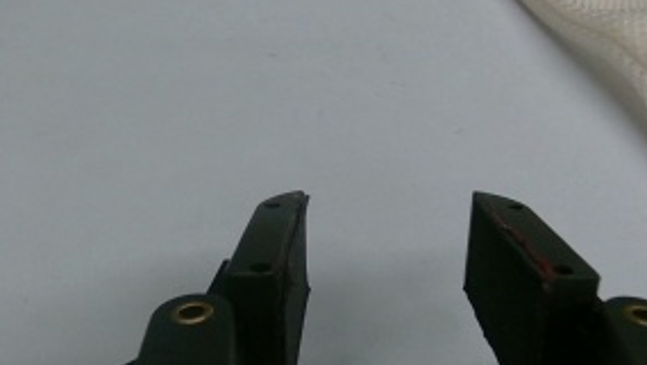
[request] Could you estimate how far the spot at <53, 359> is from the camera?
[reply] 12.1 cm
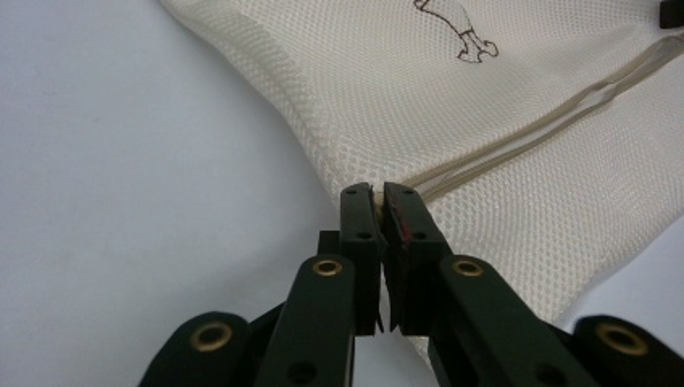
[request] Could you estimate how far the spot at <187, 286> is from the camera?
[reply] 14.8 cm
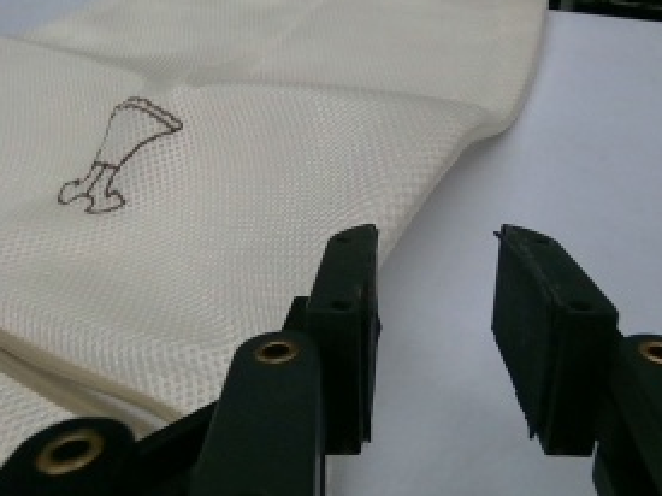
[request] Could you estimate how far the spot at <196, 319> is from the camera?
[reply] 22.4 cm
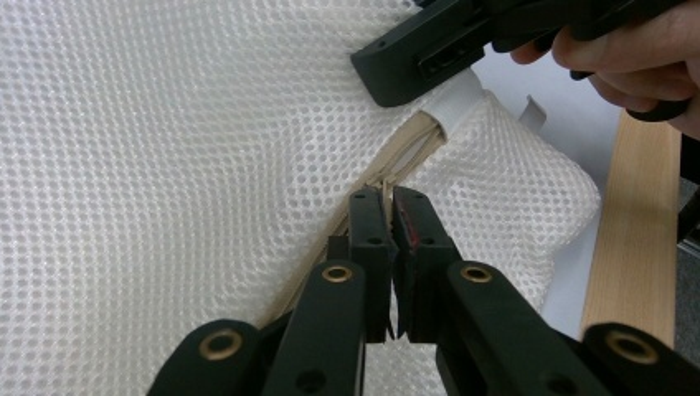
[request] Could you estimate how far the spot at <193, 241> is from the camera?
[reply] 13.4 cm
